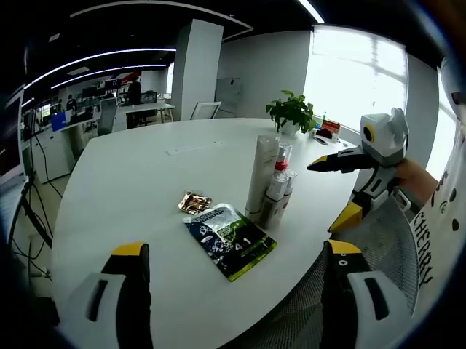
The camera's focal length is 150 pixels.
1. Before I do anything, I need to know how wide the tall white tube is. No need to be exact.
The tall white tube measures 3 cm across.
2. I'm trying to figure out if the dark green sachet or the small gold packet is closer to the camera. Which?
Looking at the dark green sachet and the small gold packet, what sits nearer the lens is the dark green sachet.
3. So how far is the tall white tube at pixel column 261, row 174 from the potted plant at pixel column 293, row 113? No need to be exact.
The vector from the tall white tube to the potted plant has a length of 90 cm.
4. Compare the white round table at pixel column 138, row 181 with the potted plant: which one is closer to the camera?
Comparing the white round table and the potted plant, the smaller distance from the camera belongs to the white round table.
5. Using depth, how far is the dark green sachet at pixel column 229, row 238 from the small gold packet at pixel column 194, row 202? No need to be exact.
A string stretched from the dark green sachet to the small gold packet would measure 13 cm.
